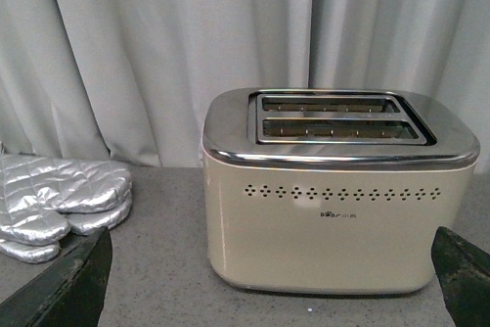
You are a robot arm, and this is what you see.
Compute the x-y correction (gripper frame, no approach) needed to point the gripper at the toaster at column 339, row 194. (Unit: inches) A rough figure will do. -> To center the toaster at column 339, row 194 on the tool axis, the gripper moves 3 inches to the right and 5 inches down.
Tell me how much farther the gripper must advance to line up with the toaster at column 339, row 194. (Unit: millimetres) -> Depth-wise, along the approach, the toaster at column 339, row 194 lies in front of the fingers by 192 millimetres.
